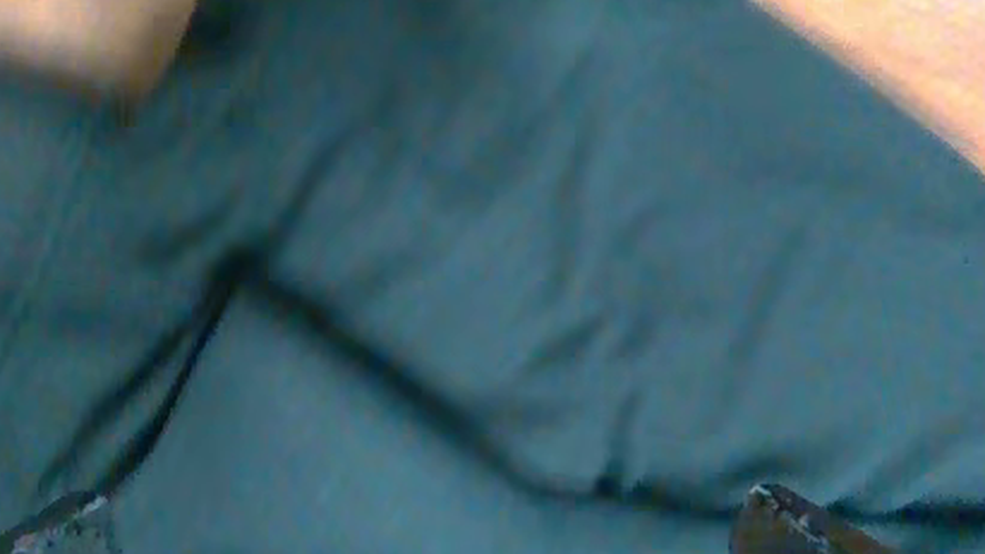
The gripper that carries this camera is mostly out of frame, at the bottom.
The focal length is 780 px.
**How far must I push the gripper forward so the fingertips line up with the black cloth near (674, 286)?**
21.1 centimeters

**How far should the hand move laterally to line up with the black cloth near (674, 286)?**
10.2 centimeters to the right

